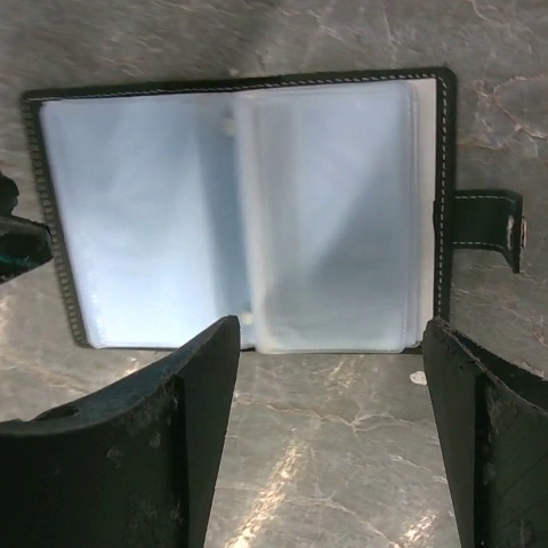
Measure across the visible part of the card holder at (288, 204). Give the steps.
Physical span ≈ 10.1 cm
Edges: (238, 79), (251, 347)
Span in pixels = √((251 − 238)² + (347 − 79)²) = 268 px
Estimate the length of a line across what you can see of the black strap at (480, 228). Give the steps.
Physical span ≈ 2.6 cm
Edges: (453, 227), (524, 232)
Span in pixels = √((524 − 453)² + (232 − 227)²) = 71 px
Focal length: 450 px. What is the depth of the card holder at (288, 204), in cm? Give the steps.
Depth = focal length × physical span ÷ span in pixels = 450 × 10.1 ÷ 268 = 17.0 cm
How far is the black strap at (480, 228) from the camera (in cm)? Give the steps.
Depth = focal length × physical span ÷ span in pixels = 450 × 2.6 ÷ 71 = 16.5 cm
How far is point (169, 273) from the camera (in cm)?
17.4
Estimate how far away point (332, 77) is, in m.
0.15
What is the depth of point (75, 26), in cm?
15.8
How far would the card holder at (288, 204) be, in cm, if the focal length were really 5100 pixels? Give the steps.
Depth = focal length × physical span ÷ span in pixels = 5100 × 10.1 ÷ 268 = 192.2 cm
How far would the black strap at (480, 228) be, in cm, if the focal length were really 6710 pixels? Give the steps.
Depth = focal length × physical span ÷ span in pixels = 6710 × 2.6 ÷ 71 = 245.7 cm
